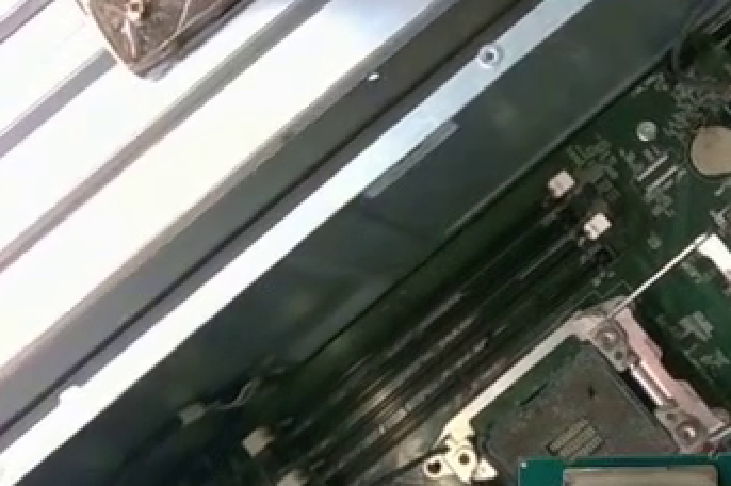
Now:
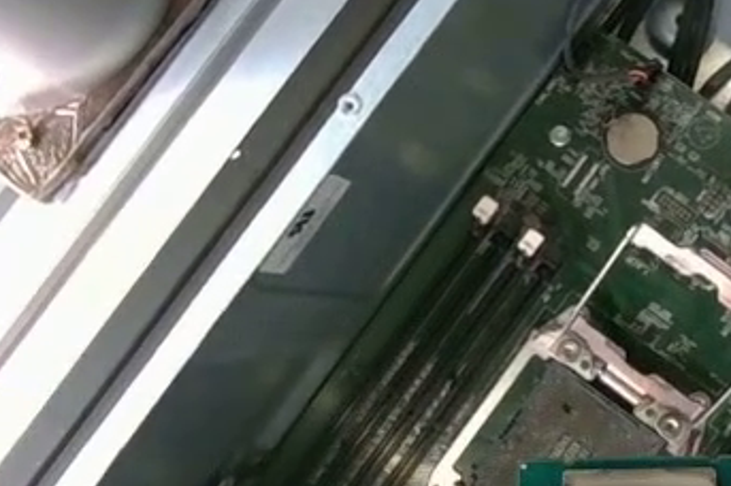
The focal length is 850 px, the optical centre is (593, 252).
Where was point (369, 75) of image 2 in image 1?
[516, 31]
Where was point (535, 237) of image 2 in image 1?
[602, 222]
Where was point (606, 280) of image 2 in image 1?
[661, 279]
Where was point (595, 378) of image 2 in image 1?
[626, 370]
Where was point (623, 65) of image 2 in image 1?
[724, 77]
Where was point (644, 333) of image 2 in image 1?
[683, 339]
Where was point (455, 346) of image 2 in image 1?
[498, 307]
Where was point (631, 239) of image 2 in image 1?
[698, 246]
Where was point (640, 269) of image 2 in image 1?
[693, 277]
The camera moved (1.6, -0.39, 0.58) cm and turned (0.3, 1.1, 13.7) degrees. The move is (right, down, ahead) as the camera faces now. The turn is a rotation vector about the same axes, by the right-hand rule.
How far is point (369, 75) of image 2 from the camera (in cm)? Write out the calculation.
Match in image 1: (516, 31)
Lens distortion: small
With the camera's turn undone = (516, 31) rotated by (-0.3, -1.1, -13.7) degrees = (450, 62)
Parallax in x = 450 - 369 = 81 px
Pixels from centre = 450 - 593 = -143 px
Depth = (focal length * move right - pixels from centre * move ahead) / parallax = (850 * 1.6 - (-143) * 0.58) / 81 = (1360 - (-82.94)) / 81 = 1442.94 / 81 = 17.8 cm
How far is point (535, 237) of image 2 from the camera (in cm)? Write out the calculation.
Match in image 1: (602, 222)
Lens distortion: small
With the camera's turn undone = (602, 222) rotated by (-0.3, -1.1, -13.7) degrees = (579, 227)
Parallax in x = 579 - 535 = 44 px
Pixels from centre = 579 - 593 = -14 px
Depth = (focal length * move right - pixels from centre * move ahead) / parallax = (850 * 1.6 - (-14) * 0.58) / 44 = (1360 - (-8.12)) / 44 = 1368.12 / 44 = 31.1 cm
